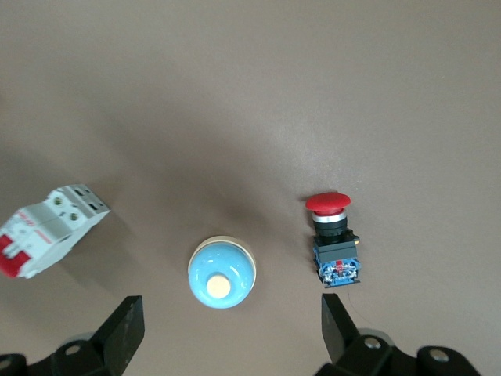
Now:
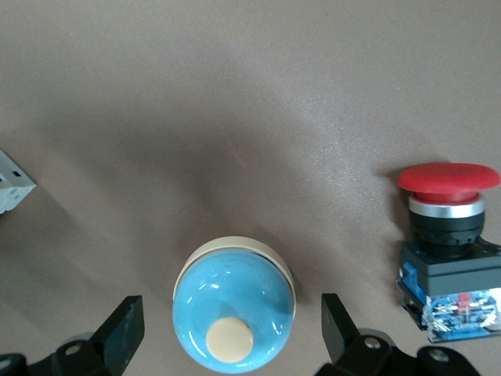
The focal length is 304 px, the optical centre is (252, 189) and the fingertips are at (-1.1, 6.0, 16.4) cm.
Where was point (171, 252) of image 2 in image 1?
[186, 246]
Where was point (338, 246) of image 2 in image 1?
[279, 240]
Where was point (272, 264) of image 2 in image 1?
[242, 250]
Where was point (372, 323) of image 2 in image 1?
[300, 283]
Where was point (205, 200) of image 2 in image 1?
[204, 216]
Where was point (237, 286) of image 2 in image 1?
[222, 260]
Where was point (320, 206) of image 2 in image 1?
[268, 218]
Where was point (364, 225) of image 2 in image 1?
[293, 227]
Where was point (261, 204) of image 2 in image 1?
[236, 217]
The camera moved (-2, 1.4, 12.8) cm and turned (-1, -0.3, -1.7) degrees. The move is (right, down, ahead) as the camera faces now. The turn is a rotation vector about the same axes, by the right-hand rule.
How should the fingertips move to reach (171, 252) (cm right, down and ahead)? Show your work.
Match in image 1: (186, 246)
Lens distortion: small
Without the rotation = (186, 246) rotated by (1, 0.3, 1.7) degrees = (186, 239)
Disparity in x = 186 − 171 = 15 px
Pixels from centre = 186 − 252 = -66 px
Depth = (focal length × move right − pixels from centre × move ahead) / disparity = (304 × (-2) − (-66) × 12.8) / 15 = (-608 − (-844.8)) / 15 = 236.8 / 15 = 15.8 cm
Right of the camera = (x − centre x) × depth / focal length = (171 − 252) × 15.8 / 304 = -4.2 cm
Down from the camera = (y − centre y) × depth / focal length = (252 − 189) × 15.8 / 304 = 3.3 cm
Offset = (right, down, depth) − fingertips = (-4.2, 3.3, 15.8) − (-1.1, 6.0, 16.4) = (-3.1, -2.7, -0.6) cm
Between the fingers? no
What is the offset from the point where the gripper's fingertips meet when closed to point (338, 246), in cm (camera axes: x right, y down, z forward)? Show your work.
Match in image 1: (279, 240)
Lens distortion: small
Without the rotation = (279, 240) rotated by (1, 0.3, 1.7) degrees = (279, 235)
Disparity in x = 279 − 338 = -59 px
Pixels from centre = 279 − 252 = 27 px
Depth = (focal length × move right − pixels from centre × move ahead) / disparity = (304 × (-2) − 27 × 12.8) / (-59) = (-608 − 345.6) / (-59) = -953.6 / (-59) = 16.2 cm
Right of the camera = (x − centre x) × depth / focal length = (338 − 252) × 16.2 / 304 = 4.6 cm
Down from the camera = (y − centre y) × depth / focal length = (246 − 189) × 16.2 / 304 = 3.0 cm
Offset = (right, down, depth) − fingertips = (4.6, 3.0, 16.2) − (-1.1, 6.0, 16.4) = (5.7, -3.0, -0.2) cm
Between the fingers? no
